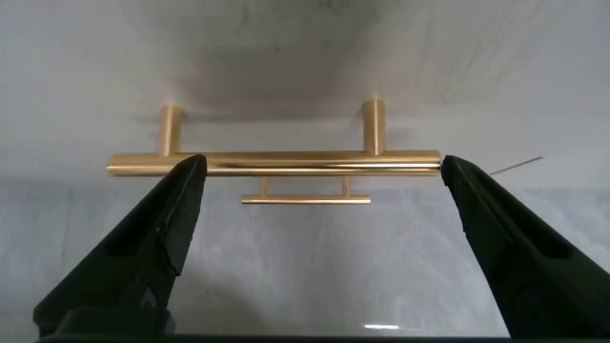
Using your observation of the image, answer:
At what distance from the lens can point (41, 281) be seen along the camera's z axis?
1.886ft

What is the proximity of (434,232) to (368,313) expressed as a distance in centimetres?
17.1

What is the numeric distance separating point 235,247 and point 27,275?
0.407 m

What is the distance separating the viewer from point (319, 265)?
1.719ft

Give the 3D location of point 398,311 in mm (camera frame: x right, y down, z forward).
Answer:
(155, 225, 497)

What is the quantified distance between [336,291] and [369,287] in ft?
0.176

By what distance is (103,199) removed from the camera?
58.6 centimetres

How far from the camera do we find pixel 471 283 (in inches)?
19.35

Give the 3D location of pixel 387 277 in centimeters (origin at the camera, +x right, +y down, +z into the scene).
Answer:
(13.9, 17.5, 50.9)

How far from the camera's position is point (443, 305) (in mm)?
490

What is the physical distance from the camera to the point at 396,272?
50.9 centimetres

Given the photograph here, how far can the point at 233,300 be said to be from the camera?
0.530 m

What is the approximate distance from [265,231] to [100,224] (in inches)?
12.38

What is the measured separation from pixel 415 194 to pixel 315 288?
23.2cm

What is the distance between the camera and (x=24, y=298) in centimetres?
57.2

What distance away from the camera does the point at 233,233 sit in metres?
0.546

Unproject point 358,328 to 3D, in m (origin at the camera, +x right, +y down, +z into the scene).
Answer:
(0.091, 0.254, 0.501)

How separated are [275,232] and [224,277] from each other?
4.63 inches
